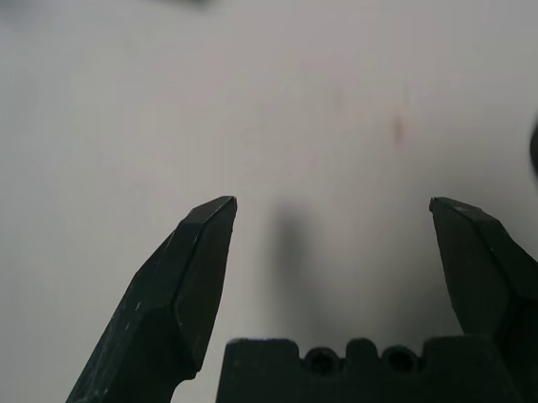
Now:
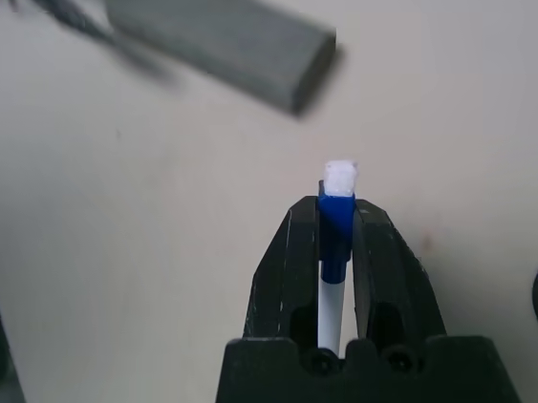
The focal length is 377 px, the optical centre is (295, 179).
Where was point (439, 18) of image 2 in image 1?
out of view
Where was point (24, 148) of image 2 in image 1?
out of view
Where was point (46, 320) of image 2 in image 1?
out of view
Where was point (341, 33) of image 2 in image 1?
out of view
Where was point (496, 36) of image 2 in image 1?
out of view
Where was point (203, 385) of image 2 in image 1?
hidden
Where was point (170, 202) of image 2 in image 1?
[51, 133]
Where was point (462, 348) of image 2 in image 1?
on the gripper
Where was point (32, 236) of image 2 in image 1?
out of view
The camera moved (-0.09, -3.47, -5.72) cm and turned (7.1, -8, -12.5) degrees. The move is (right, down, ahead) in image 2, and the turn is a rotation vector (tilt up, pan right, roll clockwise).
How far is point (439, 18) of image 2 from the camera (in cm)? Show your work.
Same point in image 1: out of view, so can't triangulate
Estimated depth ≈ 25.5 cm
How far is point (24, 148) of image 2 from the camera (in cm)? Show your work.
Same point in image 1: out of view, so can't triangulate
Estimated depth ≈ 26.5 cm
